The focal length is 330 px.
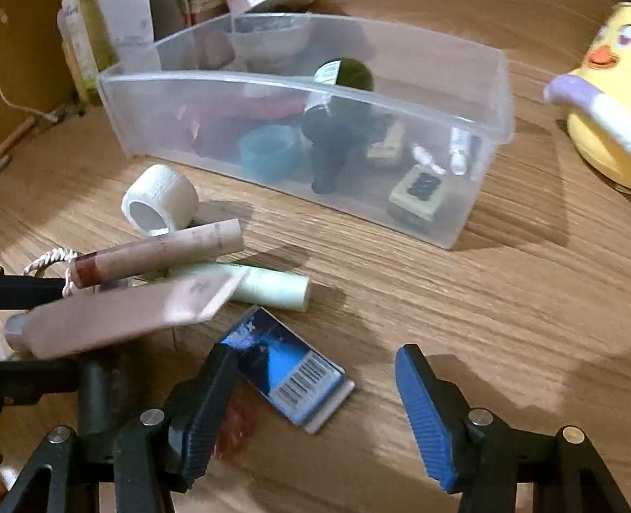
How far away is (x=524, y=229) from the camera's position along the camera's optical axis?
0.573 ft

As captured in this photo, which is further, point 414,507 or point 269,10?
point 269,10

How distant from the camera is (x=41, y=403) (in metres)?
0.114

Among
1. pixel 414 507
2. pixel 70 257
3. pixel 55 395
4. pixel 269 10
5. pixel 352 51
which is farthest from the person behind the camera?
pixel 269 10

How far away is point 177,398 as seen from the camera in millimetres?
80

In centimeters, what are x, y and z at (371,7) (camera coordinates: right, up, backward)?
(6.4, 28.6, -30.1)

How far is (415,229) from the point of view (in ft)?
0.545

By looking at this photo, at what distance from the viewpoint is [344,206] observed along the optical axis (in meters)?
0.179

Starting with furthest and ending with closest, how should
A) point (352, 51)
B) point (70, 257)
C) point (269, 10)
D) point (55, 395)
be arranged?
point (269, 10) > point (352, 51) > point (70, 257) > point (55, 395)

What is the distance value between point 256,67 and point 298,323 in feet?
0.917

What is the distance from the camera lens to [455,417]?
7.3 centimetres

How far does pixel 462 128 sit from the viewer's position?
11.1 cm

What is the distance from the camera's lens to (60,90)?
0.358 meters

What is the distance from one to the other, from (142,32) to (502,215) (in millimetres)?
373

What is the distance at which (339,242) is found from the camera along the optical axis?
0.564 ft

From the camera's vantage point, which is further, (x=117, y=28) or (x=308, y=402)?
(x=117, y=28)

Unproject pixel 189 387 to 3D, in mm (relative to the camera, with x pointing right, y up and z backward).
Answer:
(-36, -37, -85)

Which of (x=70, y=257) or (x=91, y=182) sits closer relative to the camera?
(x=70, y=257)

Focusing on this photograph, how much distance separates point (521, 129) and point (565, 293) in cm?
18.5

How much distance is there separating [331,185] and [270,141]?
39mm

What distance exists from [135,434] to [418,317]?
120mm

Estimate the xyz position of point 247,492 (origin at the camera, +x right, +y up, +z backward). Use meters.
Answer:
(-0.025, -0.086, -0.098)

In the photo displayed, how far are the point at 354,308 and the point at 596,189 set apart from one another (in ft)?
0.780
